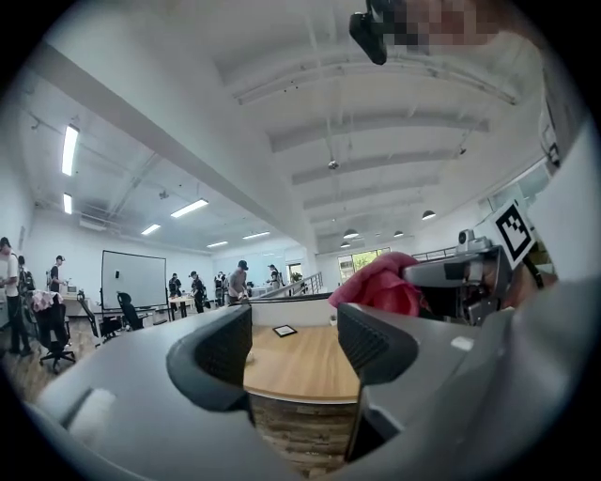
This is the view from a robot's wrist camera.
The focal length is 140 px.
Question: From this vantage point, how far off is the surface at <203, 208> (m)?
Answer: About 4.234 m

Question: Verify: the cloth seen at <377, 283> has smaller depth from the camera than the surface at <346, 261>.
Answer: Yes

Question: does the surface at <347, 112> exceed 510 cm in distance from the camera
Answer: No

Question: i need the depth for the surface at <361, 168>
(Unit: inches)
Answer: About 139.6 in

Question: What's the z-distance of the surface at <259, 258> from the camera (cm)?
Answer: About 631.5 cm

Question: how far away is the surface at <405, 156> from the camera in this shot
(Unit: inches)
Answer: About 129.2 in

